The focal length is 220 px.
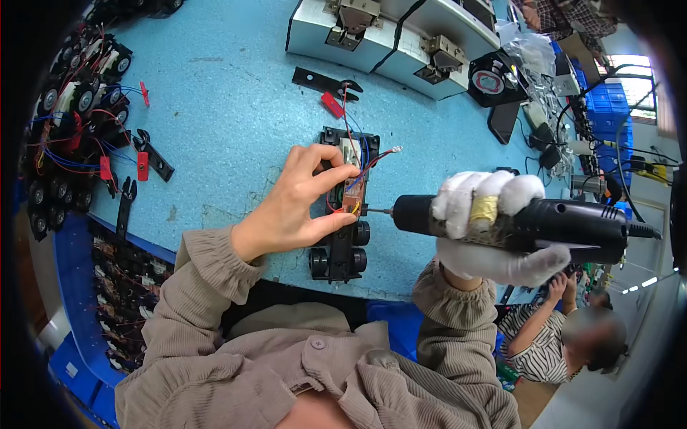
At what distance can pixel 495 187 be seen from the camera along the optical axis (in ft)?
0.398

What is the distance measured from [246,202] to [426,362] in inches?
12.33

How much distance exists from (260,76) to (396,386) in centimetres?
38.3

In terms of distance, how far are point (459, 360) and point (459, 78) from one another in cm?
36.6

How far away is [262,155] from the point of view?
0.250 metres

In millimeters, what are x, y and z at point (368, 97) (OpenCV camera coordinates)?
(25, -173, 280)

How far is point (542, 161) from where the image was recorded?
17.94 inches

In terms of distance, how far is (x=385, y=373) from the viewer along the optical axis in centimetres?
17.2

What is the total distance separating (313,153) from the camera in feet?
0.699

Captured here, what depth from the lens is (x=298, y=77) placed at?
238 mm

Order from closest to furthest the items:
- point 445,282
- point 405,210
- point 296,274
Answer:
point 405,210 → point 445,282 → point 296,274

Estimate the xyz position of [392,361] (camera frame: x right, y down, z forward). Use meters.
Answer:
(0.044, 0.154, 0.198)

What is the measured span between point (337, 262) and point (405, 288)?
0.485 ft

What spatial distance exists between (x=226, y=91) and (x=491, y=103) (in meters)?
0.459

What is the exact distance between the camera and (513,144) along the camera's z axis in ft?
1.313

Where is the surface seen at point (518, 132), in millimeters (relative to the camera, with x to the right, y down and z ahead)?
(417, -216, 402)

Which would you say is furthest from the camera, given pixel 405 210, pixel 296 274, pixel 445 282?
pixel 296 274

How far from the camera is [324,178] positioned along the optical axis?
0.210m

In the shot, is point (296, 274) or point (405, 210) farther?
point (296, 274)

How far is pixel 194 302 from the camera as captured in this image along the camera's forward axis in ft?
0.654

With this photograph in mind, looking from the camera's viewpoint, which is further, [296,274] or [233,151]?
[296,274]

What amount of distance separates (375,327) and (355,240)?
0.717ft
